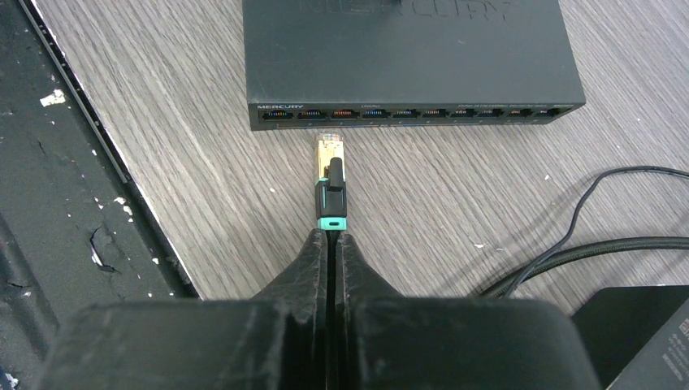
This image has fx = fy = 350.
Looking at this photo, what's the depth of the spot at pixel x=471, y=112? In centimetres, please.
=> 16.7 centimetres
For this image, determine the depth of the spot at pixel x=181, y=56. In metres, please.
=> 0.161 metres
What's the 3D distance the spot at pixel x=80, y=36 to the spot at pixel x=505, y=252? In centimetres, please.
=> 21.8 centimetres
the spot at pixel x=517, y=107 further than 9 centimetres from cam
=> Yes
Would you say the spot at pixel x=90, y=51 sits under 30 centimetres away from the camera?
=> Yes
